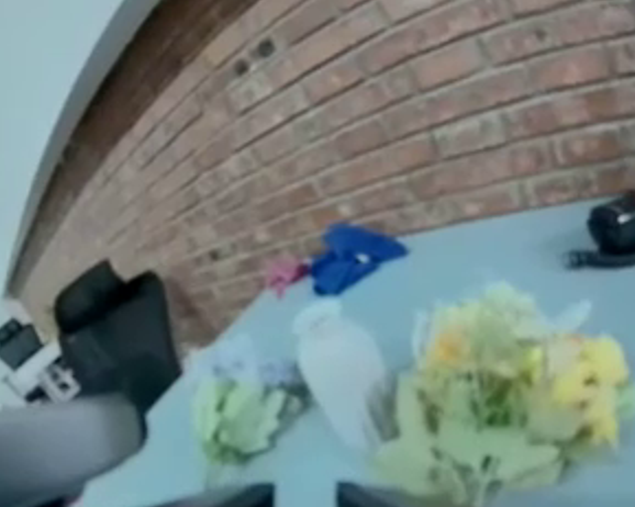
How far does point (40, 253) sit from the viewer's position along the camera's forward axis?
5.841 feet

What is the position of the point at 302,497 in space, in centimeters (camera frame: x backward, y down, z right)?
(-22.4, 20.0, -1.1)

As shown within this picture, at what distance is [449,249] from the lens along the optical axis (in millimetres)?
523

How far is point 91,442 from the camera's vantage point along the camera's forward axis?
74 mm

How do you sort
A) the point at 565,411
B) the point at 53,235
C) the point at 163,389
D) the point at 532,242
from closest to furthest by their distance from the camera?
the point at 565,411
the point at 532,242
the point at 163,389
the point at 53,235

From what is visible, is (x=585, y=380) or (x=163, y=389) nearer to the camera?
(x=585, y=380)

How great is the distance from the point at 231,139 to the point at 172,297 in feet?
2.39

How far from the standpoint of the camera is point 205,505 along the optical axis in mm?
67

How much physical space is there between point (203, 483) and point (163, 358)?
814 mm

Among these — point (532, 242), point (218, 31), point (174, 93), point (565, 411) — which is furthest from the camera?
point (174, 93)

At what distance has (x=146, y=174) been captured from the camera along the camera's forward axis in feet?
3.06

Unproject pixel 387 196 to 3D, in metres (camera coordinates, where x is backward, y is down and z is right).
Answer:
(-0.641, -0.112, 0.135)

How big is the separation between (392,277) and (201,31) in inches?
25.19

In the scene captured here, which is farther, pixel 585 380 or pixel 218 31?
pixel 218 31

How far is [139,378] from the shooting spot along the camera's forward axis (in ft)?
3.17

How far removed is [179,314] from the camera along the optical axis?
1.26 m

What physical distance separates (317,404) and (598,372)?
0.838 feet

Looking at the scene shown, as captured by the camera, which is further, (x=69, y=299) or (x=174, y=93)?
(x=69, y=299)

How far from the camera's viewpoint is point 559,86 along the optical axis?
0.42 meters

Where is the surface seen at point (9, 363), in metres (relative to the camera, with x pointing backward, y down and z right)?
(-2.304, 0.912, -2.953)

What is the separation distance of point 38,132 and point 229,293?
0.82 meters

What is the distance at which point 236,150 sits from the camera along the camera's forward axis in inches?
29.62

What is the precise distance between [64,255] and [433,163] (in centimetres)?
190.1
